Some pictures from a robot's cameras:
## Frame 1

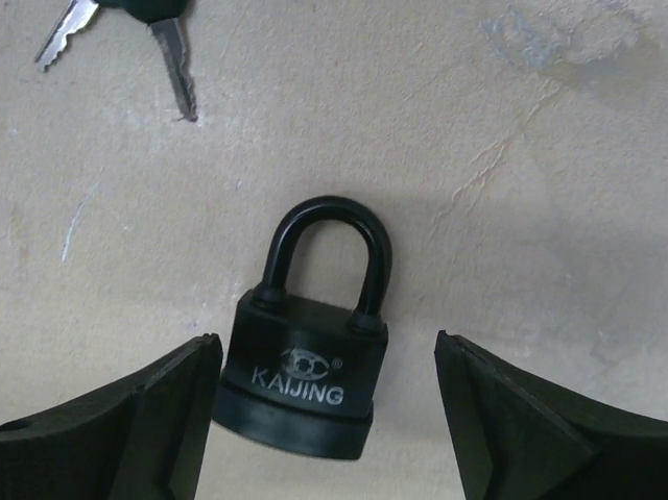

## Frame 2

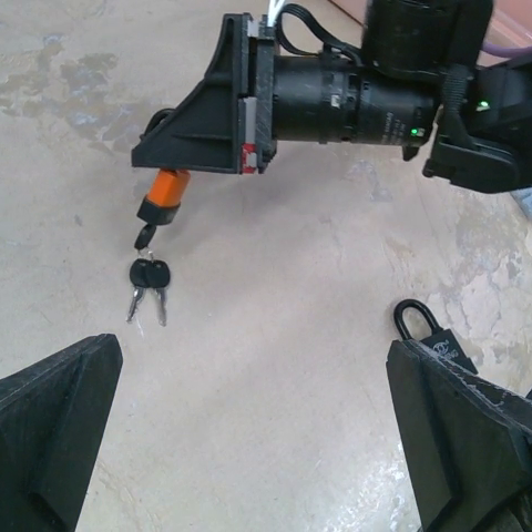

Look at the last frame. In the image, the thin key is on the left.
